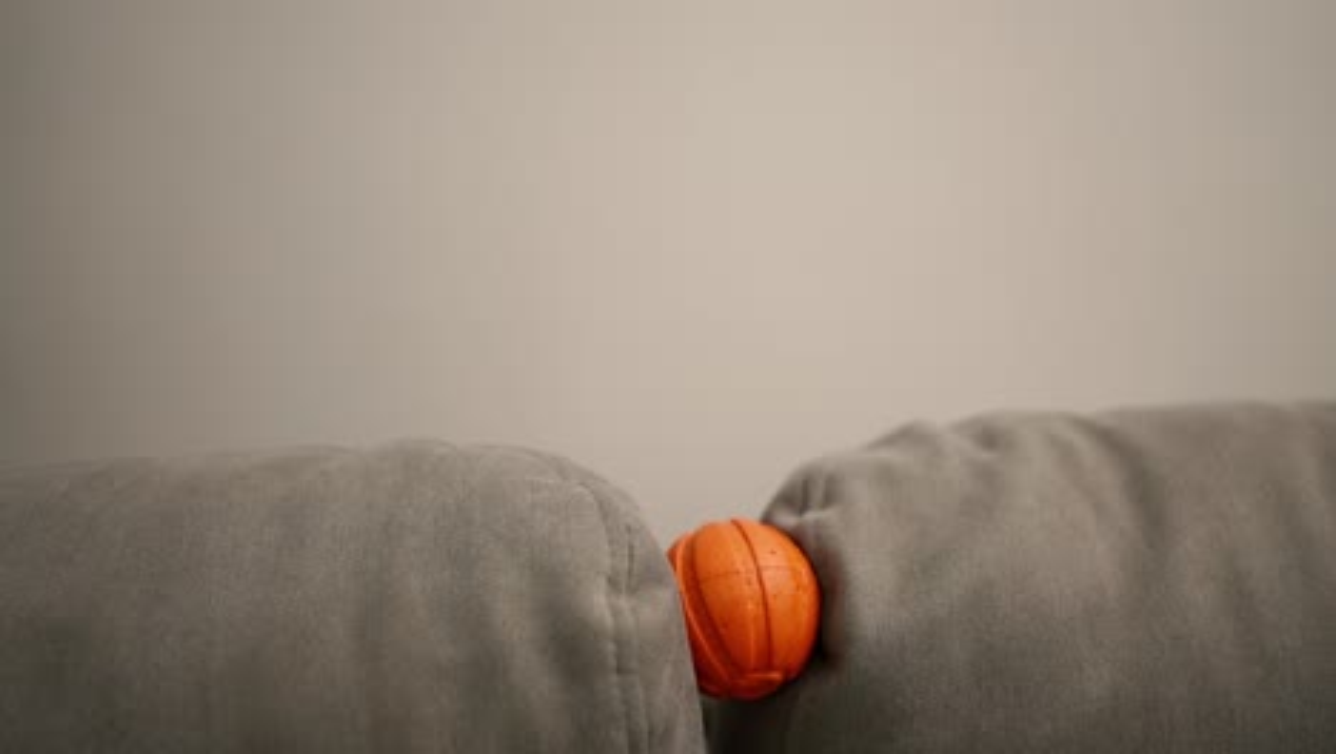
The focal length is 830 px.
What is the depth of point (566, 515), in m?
0.297
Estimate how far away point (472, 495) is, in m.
0.300
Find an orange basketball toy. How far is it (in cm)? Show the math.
Position in the image: (746, 606)
Edges: (729, 521), (763, 695)
Size in the image = √((763 − 729)² + (695 − 521)²) = 177 px
Real size ≈ 7.0 cm
Depth = focal length × real size ÷ size in the image = 830 × 7.0 ÷ 177 = 32.8 cm
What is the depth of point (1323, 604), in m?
0.322
